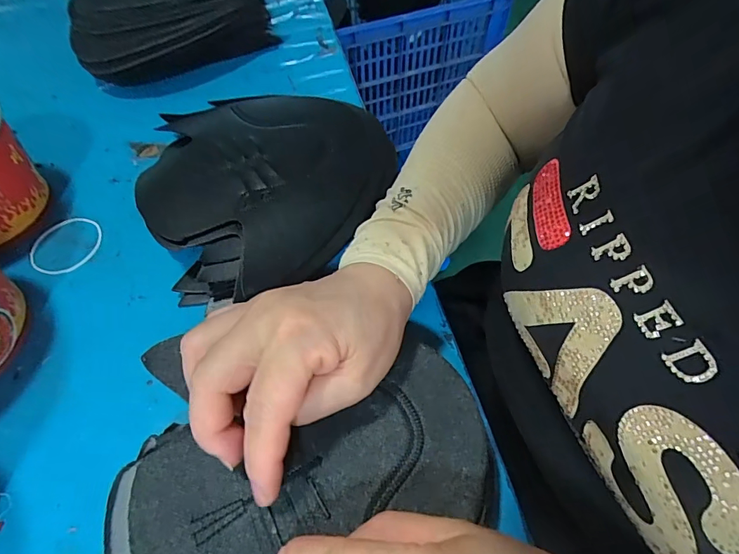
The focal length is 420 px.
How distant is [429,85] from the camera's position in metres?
0.882

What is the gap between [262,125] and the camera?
35.1 centimetres

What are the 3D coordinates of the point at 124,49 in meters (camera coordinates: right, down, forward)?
(-0.242, -0.225, 0.412)

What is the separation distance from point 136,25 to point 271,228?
0.941 ft

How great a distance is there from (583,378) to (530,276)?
0.169ft

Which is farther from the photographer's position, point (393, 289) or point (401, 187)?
point (401, 187)

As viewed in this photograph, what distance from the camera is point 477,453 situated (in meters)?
0.212

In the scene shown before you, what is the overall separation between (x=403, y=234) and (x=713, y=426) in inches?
6.34

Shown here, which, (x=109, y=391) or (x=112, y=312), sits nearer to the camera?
(x=109, y=391)

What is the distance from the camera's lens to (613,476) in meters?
0.186

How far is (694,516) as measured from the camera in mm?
155

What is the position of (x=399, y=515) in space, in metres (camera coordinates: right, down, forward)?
(0.014, 0.106, 0.186)

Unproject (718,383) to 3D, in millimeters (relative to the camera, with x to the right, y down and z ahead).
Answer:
(124, 38, 148)

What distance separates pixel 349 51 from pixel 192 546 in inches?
30.25

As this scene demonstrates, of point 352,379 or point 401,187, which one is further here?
point 401,187

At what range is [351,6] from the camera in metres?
1.019

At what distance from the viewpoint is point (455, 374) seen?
0.771ft

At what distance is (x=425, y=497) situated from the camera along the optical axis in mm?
202

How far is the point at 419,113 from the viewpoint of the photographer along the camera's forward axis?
929mm

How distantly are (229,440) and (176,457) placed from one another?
0.042m

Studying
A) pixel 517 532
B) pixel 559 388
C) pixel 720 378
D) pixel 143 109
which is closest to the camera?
pixel 720 378

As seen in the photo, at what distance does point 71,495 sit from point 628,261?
0.315 metres

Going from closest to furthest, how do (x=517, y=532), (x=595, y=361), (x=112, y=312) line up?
1. (x=595, y=361)
2. (x=517, y=532)
3. (x=112, y=312)
